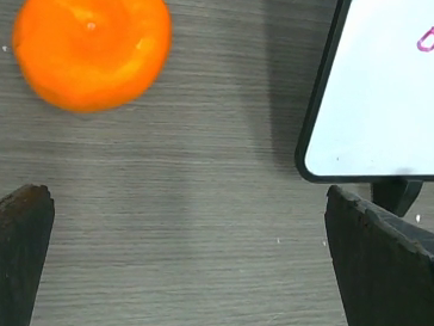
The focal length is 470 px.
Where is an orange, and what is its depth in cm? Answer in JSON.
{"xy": [92, 35], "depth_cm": 23.5}
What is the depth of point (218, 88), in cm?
31.0
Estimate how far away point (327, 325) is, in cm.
31.3
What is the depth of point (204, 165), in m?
0.301
